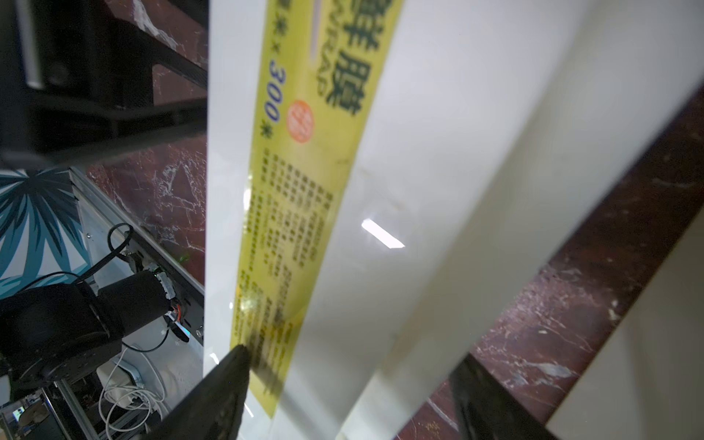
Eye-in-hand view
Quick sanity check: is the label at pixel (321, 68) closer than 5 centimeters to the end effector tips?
Nope
